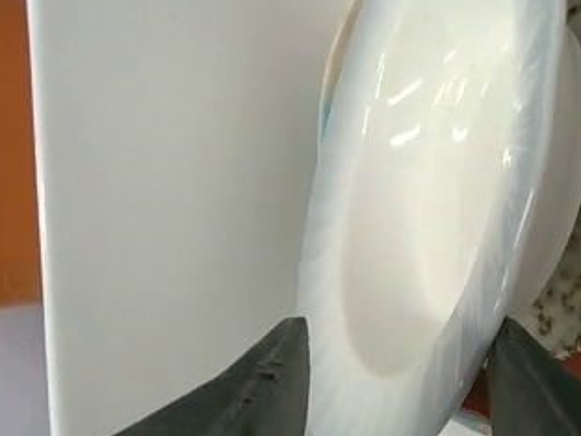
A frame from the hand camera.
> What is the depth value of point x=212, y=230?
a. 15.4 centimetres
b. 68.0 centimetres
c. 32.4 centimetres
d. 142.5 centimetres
c. 32.4 centimetres
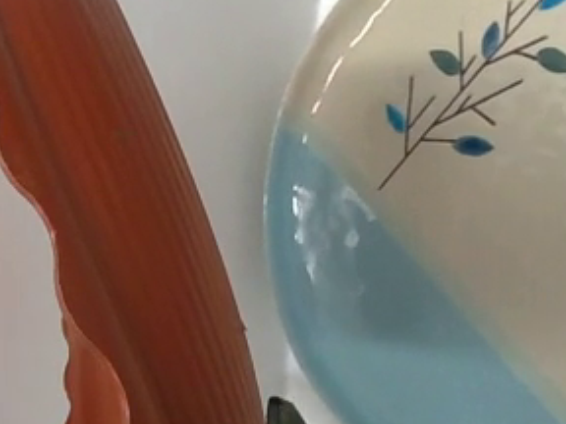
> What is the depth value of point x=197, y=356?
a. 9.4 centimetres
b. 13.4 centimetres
a. 9.4 centimetres
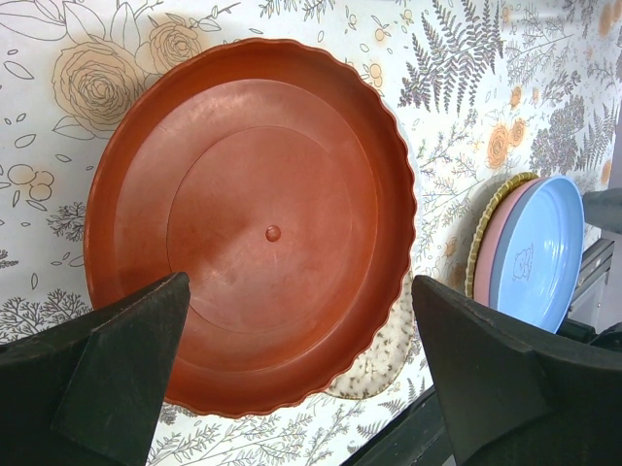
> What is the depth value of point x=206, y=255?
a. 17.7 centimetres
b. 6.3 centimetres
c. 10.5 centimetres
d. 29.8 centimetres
a. 17.7 centimetres
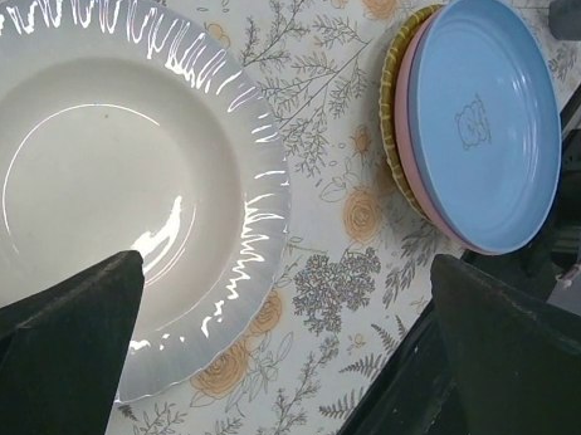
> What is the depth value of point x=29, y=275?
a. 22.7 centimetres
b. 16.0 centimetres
a. 22.7 centimetres
